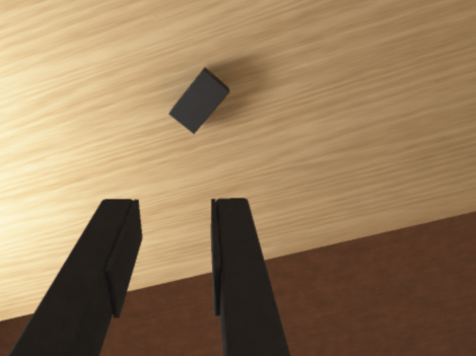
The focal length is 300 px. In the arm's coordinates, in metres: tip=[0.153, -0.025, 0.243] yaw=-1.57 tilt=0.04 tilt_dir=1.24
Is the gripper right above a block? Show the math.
Block: at (199, 100)
Spot straight below the gripper: (200, 106)
Gap right in the image ≈ -0.001 m
Gap up in the image ≈ 0.005 m
Image right, in the arm's axes = (cos(yaw), sin(yaw)) = (cos(-1.57), sin(-1.57)) = (0.001, -1.000)
Image up, in the arm's axes = (-sin(yaw), cos(yaw)) = (1.000, 0.001)
Move = gap right * image right + gap up * image up = -0.001 * (0.001, -1.000) + 0.005 * (1.000, 0.001) = (0.005, 0.001) m
New position = tip + move = (0.153, -0.025) + (0.005, 0.001) = (0.158, -0.024) m
Length of the move = sqrt(0.005^2 + 0.001^2) = 0.005 m
Lined up (within 0.02 m)? 0.005 < 0.02, so yes
